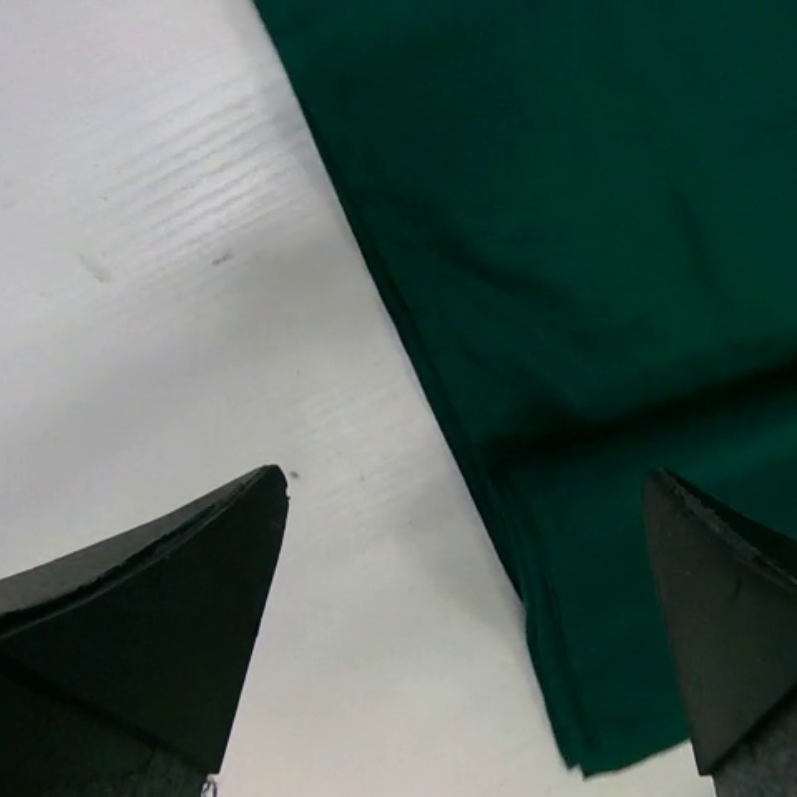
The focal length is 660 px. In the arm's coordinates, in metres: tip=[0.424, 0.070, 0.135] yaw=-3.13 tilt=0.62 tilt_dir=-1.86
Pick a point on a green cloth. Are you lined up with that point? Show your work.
Green cloth: pixel (615, 203)
Going straight down, the gripper lands at: (417, 364)
Error right in the picture ≈ 0.077 m
Error up in the picture ≈ 0.061 m
Picture right, in the arm's axes = (cos(yaw), sin(yaw)) = (cos(-3.13), sin(-3.13)) = (-1.000, -0.012)
Picture up, in the arm's axes = (-sin(yaw), cos(yaw)) = (0.012, -1.000)
Move = error right × picture right + error up × picture up = 0.077 × (-1.000, -0.012) + 0.061 × (0.012, -1.000) = (-0.076, -0.062) m
New position = tip + move = (0.424, 0.070) + (-0.076, -0.062) = (0.348, 0.008) m
Distance to move = √((-0.076)² + (-0.062)²) = 0.098 m
Lined up (within 0.02 m)? 0.098 ≥ 0.02, so no
